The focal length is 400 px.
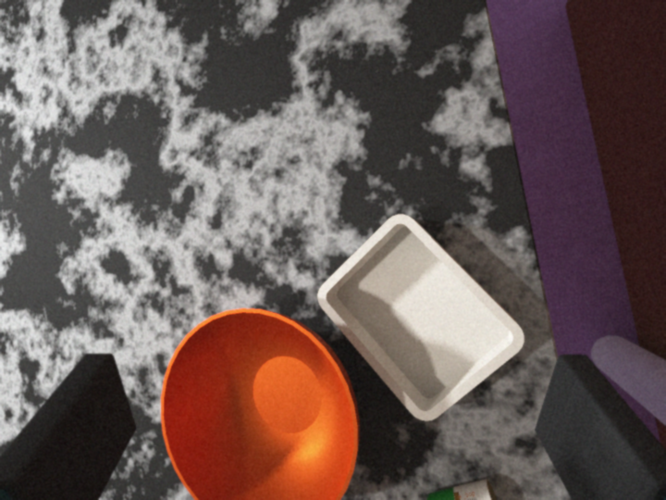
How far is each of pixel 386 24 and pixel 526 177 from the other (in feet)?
2.556

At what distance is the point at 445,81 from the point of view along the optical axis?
13.33 inches

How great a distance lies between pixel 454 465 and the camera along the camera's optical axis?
329mm

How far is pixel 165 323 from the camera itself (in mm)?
432

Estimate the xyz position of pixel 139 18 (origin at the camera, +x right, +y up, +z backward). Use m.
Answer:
(-0.223, 0.265, -0.455)

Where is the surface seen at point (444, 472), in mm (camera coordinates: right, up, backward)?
(93, -187, -332)

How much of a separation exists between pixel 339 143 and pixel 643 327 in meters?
0.881

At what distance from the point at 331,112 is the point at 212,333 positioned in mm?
231

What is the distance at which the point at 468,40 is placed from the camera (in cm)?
33.3

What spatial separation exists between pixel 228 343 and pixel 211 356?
20 millimetres

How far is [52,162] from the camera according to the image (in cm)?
49.7

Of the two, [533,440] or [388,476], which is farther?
[388,476]

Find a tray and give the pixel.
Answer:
(419,318)

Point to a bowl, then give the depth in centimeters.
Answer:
(259, 411), 38.6 centimeters

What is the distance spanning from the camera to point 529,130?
3.278 ft

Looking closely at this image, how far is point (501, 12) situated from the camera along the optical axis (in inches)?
40.44

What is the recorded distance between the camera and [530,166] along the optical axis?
39.23 inches

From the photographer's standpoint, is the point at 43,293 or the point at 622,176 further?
the point at 622,176

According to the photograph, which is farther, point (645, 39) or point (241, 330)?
point (645, 39)
